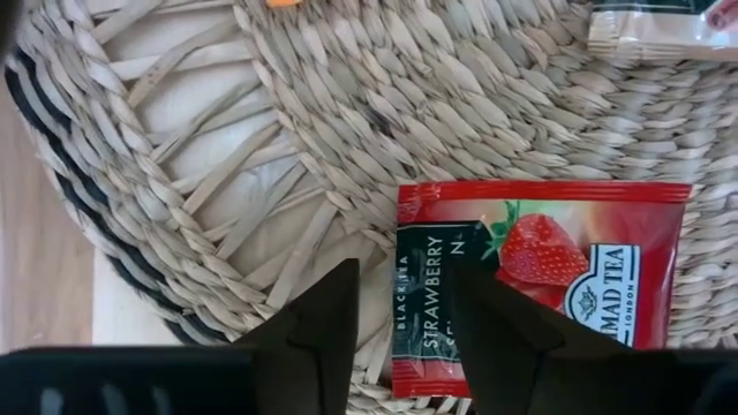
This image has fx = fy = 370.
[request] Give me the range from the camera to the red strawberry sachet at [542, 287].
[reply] About 9.8 centimeters.
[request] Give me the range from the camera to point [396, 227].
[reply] About 10.6 centimeters.
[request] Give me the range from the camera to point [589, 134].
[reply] About 10.0 centimeters.
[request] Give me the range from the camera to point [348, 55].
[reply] About 9.7 centimeters.
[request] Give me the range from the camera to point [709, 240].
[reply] About 10.9 centimeters.
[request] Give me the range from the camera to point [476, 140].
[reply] About 10.1 centimeters.
